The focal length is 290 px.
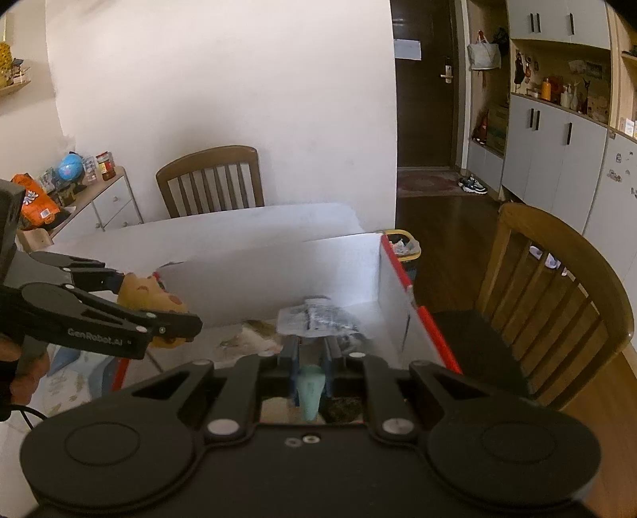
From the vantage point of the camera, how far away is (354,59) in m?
0.956

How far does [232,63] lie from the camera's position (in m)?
0.949

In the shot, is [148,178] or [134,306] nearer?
[134,306]

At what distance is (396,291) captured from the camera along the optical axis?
301 mm

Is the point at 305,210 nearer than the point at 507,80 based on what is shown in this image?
Yes

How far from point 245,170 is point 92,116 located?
85.7 cm

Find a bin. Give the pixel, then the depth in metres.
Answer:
(404, 247), 1.282 metres

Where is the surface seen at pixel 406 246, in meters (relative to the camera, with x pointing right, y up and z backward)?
(0.426, 0.116, -1.283)

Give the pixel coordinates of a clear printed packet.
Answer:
[318,318]

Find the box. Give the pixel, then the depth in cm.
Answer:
(338, 272), 36.1 cm

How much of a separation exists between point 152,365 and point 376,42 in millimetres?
1270

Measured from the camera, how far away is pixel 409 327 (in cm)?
27.4

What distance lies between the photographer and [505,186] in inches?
78.25

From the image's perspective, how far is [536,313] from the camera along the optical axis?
1.788 feet

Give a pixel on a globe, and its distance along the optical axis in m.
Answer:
(69,167), 1.009 m

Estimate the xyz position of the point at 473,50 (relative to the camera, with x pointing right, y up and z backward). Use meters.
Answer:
(1.450, 1.982, -1.788)

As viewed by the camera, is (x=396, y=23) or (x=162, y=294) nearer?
(x=162, y=294)

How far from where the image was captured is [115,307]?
0.493 ft

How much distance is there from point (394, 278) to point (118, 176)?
1.393 m

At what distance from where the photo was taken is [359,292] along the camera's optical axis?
0.383 metres

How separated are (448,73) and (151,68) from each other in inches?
101.17
